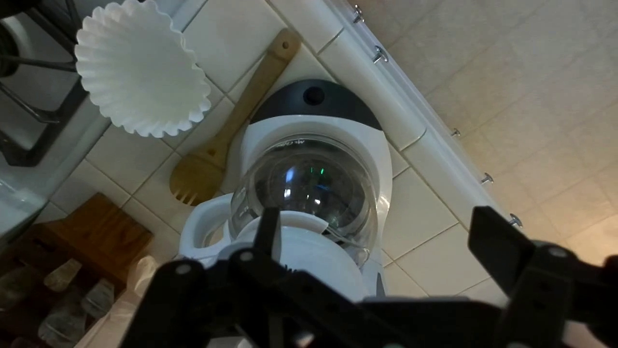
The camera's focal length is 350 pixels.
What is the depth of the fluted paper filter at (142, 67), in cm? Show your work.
Actual span ≈ 11.1 cm
Edge pixels: (90, 98), (185, 43)
Span in the image = √((185 - 90)² + (98 - 43)²) = 110 px
Depth = focal length · actual span / span in the image = 350 · 11.1 / 110 = 35.3 cm
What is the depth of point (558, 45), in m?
1.245
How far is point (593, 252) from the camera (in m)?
1.626
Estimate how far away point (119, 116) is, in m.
0.382
